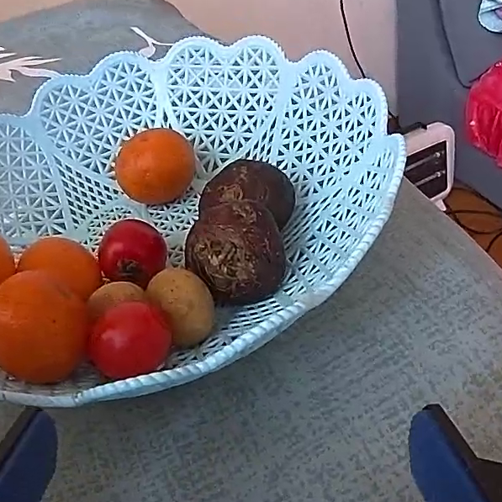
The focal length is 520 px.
Q: If this image were rotated 180 degrees, on which side of the dark brown fruit at column 235, row 251 would the small red fruit at column 129, row 341 be, left or right?
[A] left
[B] right
A: B
Q: Would a robot that believes the dark brown fruit at column 235, row 251 is further right than the small red fruit at column 129, row 341 in this view be mistaken?
[A] no
[B] yes
A: A
Q: Pushing a blind up over this picture from the bottom, which disappears first: the dark brown fruit at column 235, row 251 or the small red fruit at column 129, row 341?
[A] the small red fruit
[B] the dark brown fruit
A: A
Q: To drag the light blue lattice basket at column 34, row 174 toward the middle of the image, which side of it do you hold, right or left?
[A] left
[B] right
A: B
